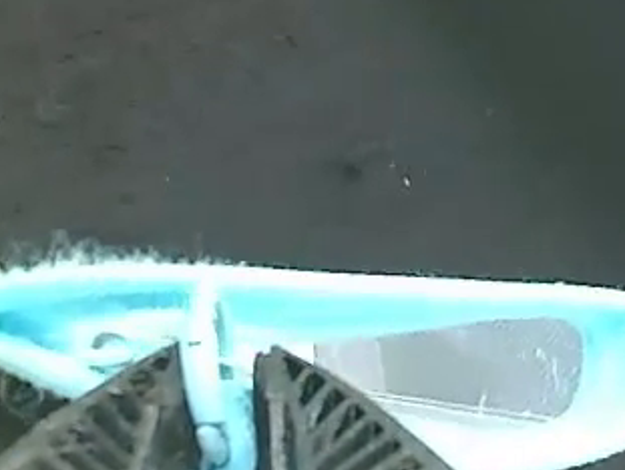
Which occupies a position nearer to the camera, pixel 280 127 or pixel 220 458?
pixel 220 458

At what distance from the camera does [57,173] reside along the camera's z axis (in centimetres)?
34.4

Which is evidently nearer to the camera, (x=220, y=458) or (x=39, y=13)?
(x=220, y=458)

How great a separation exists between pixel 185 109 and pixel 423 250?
11.7 cm

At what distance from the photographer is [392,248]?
15.27 inches

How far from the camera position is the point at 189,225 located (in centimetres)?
35.8

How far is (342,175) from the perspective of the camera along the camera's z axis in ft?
1.268

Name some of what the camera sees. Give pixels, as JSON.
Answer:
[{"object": "clear window", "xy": [459, 364]}, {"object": "light blue pouch", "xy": [318, 352]}]

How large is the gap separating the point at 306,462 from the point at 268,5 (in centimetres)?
31.4

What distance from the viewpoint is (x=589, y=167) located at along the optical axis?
433 millimetres

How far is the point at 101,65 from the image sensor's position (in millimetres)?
360

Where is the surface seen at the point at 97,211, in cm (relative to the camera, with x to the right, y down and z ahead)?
(-8.2, -0.9, 34.7)

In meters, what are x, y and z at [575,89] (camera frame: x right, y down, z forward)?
(0.126, -0.070, 0.440)

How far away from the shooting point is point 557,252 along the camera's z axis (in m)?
0.417

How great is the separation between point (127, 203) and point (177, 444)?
24.2 centimetres

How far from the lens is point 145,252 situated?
349mm

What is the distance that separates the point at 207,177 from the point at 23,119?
7.4cm
